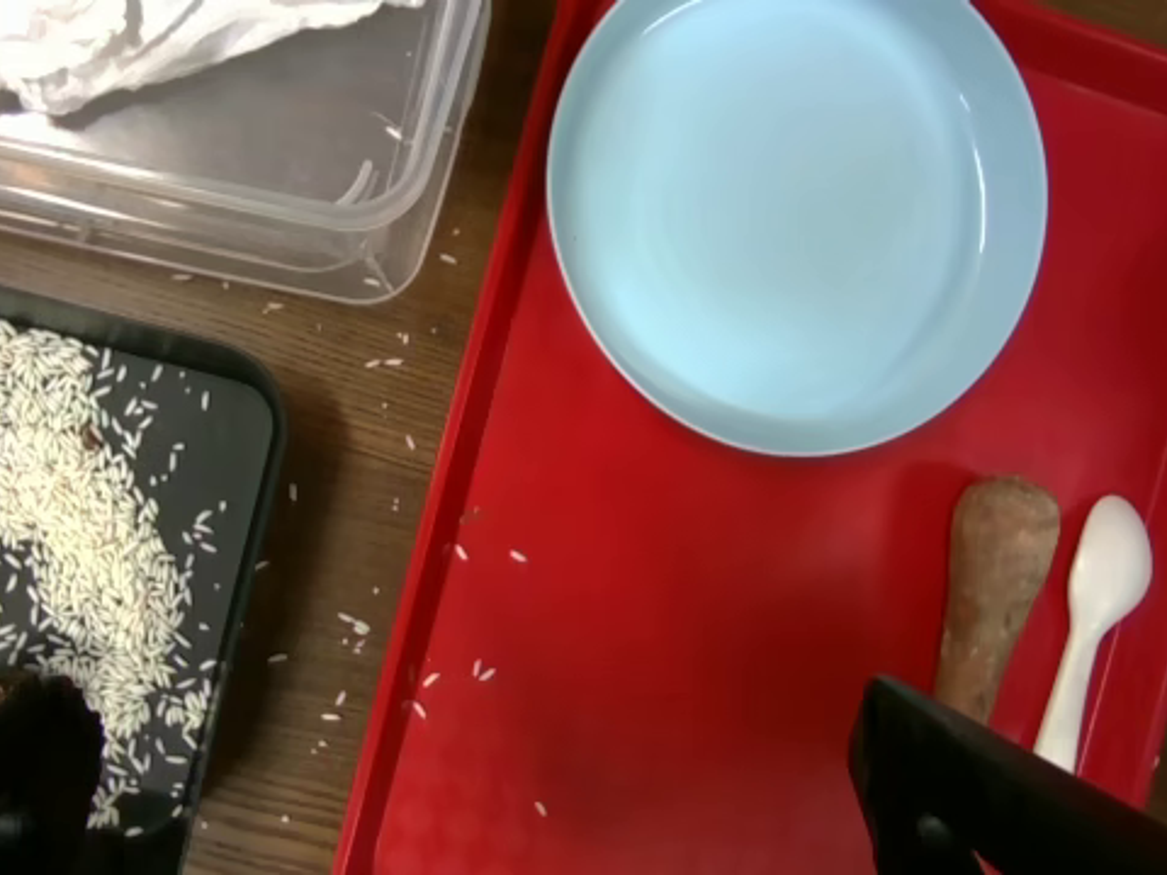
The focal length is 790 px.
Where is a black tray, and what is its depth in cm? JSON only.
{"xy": [227, 465], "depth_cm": 27.6}
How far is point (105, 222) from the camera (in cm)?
26.9
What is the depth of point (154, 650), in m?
0.276
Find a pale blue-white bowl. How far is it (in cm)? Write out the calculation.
Pixel: (801, 166)
Endpoints: (553, 228), (1044, 228)
Span in the image = 1044 − 553 = 491 px
Physical span ≈ 18.1 cm
Depth = focal length × physical span / span in the image = 790 × 18.1 / 491 = 29.1 cm
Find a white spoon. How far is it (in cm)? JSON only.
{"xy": [1109, 579], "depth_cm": 30.4}
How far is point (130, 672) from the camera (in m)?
0.275
